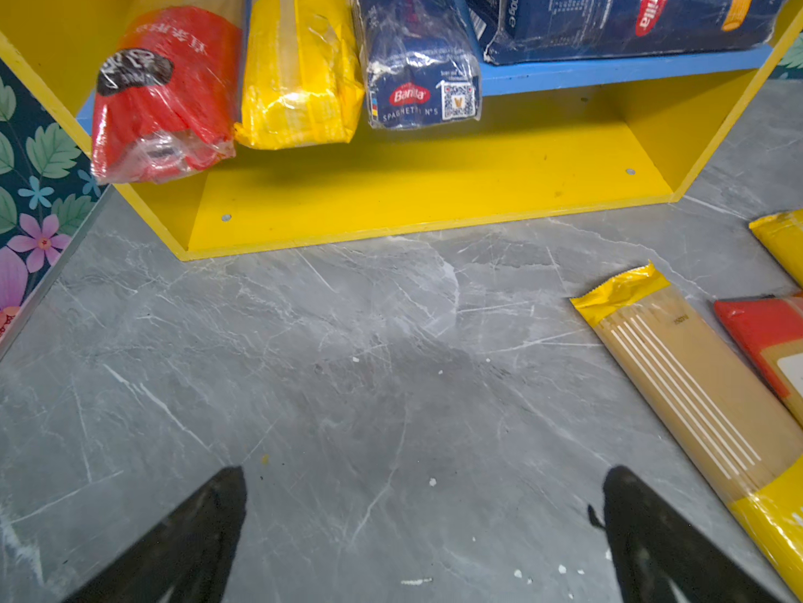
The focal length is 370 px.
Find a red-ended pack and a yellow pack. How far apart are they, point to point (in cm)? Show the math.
Red-ended pack: pixel (165, 88), depth ≈ 17.9 cm
Yellow pack: pixel (303, 90), depth ≈ 19.4 cm
Difference in the image plane ≈ 6.2 cm
Depth difference = 19.4 - 17.9 = 1.5 cm
Total distance = √(difference in the image plane² + depth difference²) = √(6.2² + 1.5²) = 6.4 cm
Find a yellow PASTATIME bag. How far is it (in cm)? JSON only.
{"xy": [783, 492], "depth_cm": 22.1}
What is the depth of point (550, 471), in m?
0.254
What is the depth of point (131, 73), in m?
0.175
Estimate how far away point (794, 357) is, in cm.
26.5
